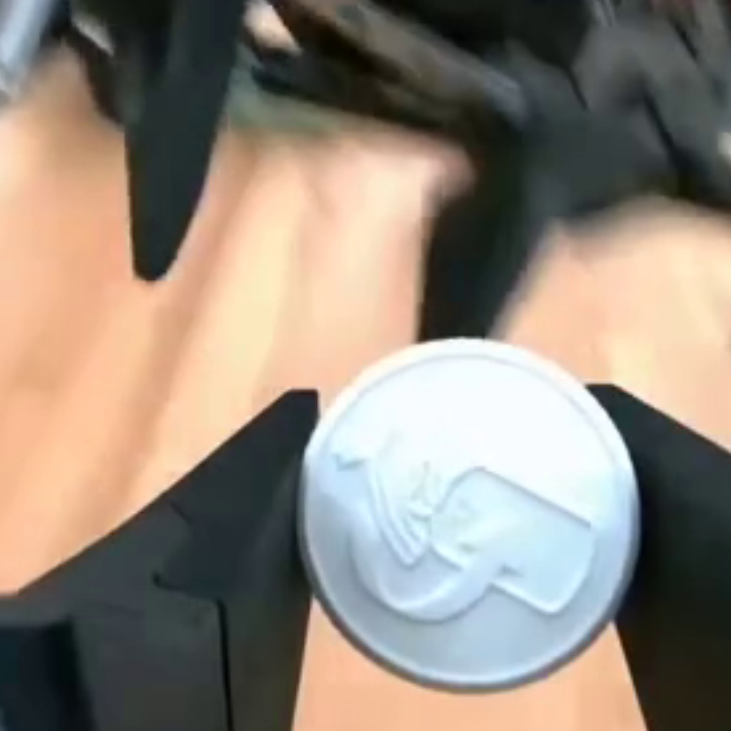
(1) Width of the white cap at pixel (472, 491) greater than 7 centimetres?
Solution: No
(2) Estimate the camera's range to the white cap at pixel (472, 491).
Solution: 3.2 inches
